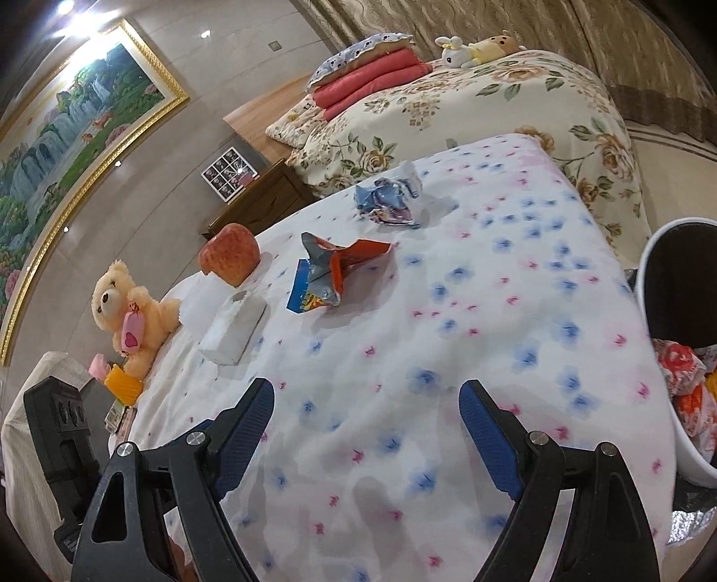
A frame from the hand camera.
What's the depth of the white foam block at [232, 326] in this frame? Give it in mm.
243

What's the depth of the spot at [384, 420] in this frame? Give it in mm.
134

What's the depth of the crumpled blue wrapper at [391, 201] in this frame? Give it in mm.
224

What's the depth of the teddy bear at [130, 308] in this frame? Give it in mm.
372

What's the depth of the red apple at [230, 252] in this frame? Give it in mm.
329

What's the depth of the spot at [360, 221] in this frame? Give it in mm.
284

